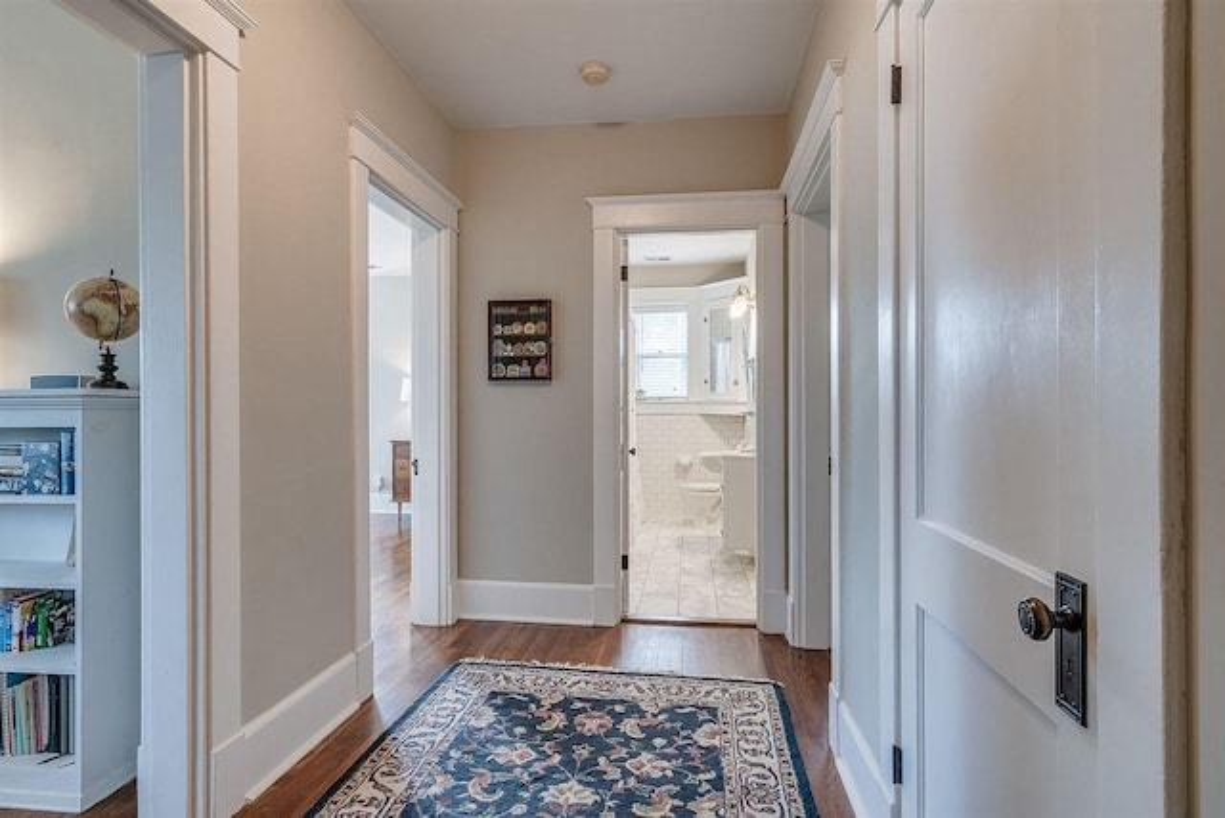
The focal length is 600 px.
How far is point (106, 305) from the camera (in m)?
1.89
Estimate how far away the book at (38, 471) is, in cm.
176.6
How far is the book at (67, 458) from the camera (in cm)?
176.4
